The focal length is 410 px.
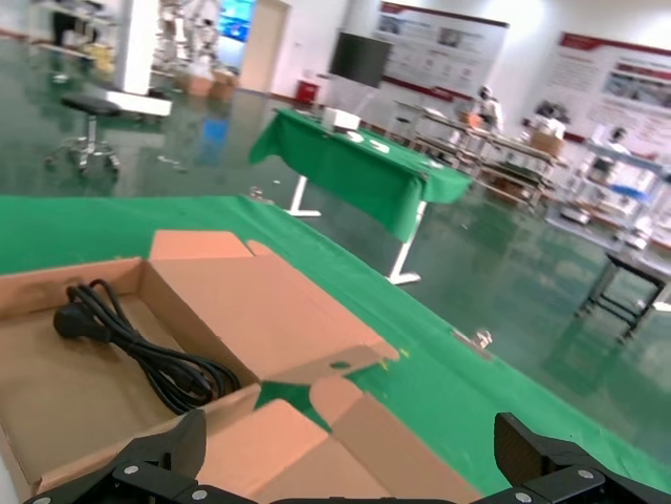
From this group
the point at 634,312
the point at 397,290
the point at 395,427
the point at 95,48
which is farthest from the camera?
the point at 95,48

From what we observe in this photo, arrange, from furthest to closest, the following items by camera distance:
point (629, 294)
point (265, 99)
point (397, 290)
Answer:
1. point (265, 99)
2. point (629, 294)
3. point (397, 290)

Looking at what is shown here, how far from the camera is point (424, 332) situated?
0.647 meters

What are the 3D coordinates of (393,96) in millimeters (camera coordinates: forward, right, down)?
(5758, 787, -2219)

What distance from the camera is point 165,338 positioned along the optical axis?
0.474 meters

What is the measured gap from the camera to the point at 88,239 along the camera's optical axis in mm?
612

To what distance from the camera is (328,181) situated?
2327 mm

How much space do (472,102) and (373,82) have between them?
1.371 m

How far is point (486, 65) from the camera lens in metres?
5.088

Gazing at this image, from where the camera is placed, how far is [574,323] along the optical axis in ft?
8.112

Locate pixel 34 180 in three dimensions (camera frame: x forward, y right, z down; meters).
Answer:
(2.504, -1.872, -0.456)

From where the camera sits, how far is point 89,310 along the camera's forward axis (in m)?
0.423

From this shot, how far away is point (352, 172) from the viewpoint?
218.3cm

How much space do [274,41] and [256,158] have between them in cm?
411.1

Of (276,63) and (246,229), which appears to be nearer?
(246,229)

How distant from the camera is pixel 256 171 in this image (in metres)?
3.811

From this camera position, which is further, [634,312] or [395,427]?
[634,312]

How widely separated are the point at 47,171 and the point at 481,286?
2.910 meters

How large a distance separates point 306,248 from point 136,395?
1.510 ft

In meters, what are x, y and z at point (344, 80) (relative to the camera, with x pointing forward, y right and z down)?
(5.910, 0.097, -2.506)

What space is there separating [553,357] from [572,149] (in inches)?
137.68

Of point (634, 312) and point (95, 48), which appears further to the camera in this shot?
point (95, 48)

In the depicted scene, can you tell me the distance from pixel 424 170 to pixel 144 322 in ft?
5.498
